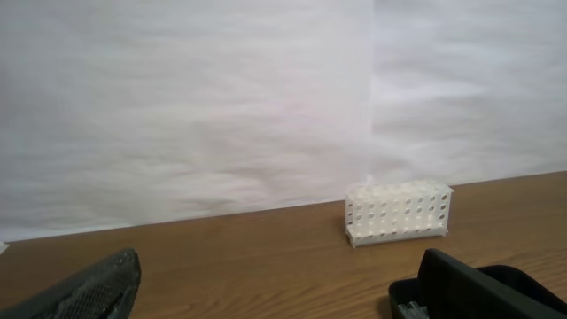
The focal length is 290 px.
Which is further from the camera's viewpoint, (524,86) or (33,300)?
(524,86)

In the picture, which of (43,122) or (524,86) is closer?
(43,122)

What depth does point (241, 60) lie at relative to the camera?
0.562 metres

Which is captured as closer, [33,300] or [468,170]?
[33,300]

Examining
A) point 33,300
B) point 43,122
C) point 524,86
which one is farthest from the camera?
point 524,86

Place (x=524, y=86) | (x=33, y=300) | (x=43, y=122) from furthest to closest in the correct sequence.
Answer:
(x=524, y=86)
(x=43, y=122)
(x=33, y=300)

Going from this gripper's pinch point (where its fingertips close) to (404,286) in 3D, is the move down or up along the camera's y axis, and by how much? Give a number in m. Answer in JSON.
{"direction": "down", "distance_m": 0.129}

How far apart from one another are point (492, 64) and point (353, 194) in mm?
451

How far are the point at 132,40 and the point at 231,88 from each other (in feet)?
0.654

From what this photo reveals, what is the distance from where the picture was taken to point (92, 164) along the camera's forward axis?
1.941 feet

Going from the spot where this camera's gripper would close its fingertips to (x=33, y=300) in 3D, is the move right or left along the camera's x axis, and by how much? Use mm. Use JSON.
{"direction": "left", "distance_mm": 56}

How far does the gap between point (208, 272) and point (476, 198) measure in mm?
604

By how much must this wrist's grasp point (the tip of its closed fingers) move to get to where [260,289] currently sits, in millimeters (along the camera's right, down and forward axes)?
(-25, 162, 342)

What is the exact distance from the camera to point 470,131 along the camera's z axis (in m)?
0.682

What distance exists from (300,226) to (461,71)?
1.605 feet

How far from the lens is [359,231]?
0.515 metres

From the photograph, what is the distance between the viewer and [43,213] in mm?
613

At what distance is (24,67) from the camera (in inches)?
20.57

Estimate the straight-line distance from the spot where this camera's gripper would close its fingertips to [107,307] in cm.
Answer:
5.3

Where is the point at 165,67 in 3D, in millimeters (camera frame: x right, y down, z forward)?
(-215, -178, 550)

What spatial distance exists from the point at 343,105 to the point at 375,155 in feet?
0.475

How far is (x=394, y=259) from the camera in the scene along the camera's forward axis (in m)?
0.481

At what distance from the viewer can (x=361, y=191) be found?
0.527m

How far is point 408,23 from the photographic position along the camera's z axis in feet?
1.904

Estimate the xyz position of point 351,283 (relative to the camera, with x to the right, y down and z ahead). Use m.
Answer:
(0.113, 0.188, 0.437)

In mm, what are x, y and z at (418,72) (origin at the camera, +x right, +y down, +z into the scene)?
(305, -190, 616)

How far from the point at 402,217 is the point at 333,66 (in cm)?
32.4
